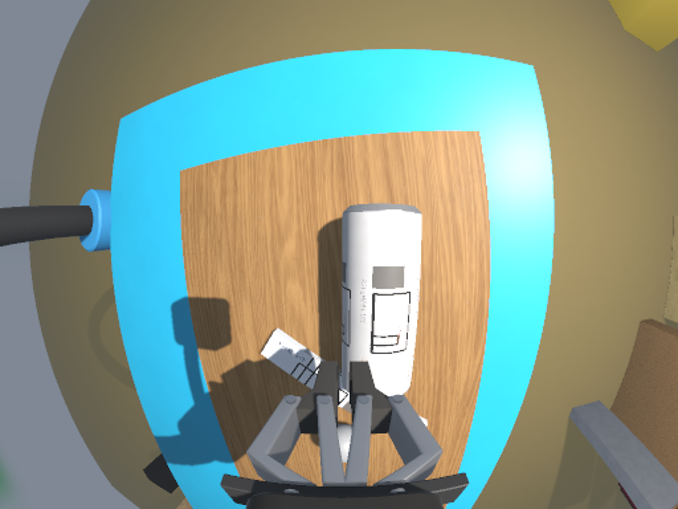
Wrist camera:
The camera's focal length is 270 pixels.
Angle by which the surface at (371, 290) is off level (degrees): 11
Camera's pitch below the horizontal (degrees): 78
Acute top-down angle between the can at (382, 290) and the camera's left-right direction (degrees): 90
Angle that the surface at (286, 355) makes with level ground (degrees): 0
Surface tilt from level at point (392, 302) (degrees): 18
